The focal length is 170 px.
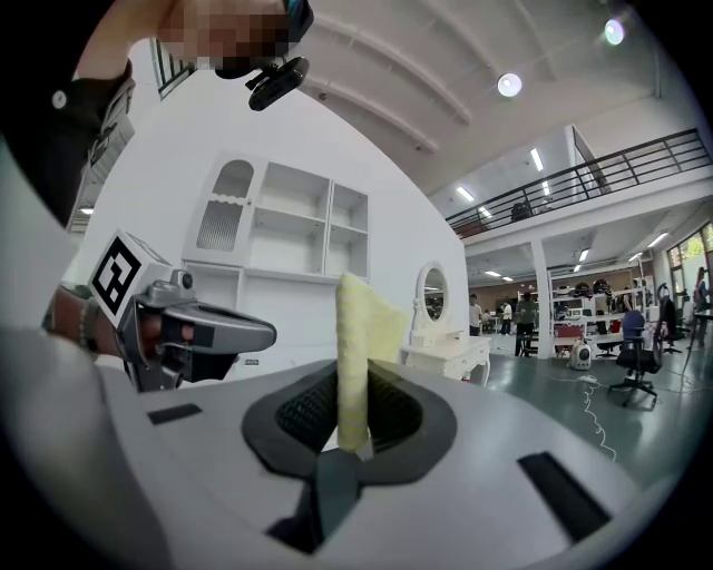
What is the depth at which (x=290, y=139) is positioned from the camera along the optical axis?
3.558 feet

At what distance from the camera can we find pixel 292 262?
104.2 centimetres

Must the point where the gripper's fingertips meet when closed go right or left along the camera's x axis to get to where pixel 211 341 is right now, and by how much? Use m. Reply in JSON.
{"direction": "left", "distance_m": 0.100}

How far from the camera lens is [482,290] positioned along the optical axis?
20.485 ft

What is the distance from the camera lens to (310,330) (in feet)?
3.472

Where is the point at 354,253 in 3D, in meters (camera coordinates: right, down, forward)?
(-0.013, -0.194, 1.192)

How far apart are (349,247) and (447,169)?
5.220 meters

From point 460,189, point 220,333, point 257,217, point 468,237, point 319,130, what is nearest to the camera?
point 220,333

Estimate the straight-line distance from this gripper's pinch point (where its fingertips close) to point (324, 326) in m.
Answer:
1.059

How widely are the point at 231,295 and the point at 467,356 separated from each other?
1.742 m

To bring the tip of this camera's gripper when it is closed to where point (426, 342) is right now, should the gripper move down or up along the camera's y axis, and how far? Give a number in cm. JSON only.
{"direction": "down", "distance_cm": 49.3}

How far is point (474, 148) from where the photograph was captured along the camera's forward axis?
3395mm

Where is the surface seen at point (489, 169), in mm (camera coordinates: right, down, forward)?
(3858, -3212, 3576)

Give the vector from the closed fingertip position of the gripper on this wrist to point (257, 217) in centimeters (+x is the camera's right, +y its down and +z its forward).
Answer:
(-55.3, -40.9, 73.3)

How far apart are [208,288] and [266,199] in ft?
2.177

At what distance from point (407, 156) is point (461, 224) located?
2646 mm

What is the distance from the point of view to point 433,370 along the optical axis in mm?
1103

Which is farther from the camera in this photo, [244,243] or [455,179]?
[455,179]

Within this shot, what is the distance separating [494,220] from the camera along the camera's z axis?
3.535 m

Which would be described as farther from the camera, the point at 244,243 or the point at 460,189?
the point at 460,189

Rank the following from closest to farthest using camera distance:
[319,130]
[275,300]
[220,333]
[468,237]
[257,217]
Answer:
[220,333] → [257,217] → [275,300] → [319,130] → [468,237]

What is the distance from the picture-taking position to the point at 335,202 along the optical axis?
3.915 feet

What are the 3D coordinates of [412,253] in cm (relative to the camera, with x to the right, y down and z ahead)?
(57.4, -27.7, 165.5)

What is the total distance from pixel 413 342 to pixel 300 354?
1.006 meters

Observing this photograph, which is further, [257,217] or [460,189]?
[460,189]

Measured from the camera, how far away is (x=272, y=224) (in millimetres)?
926

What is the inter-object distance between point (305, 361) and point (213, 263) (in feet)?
2.478
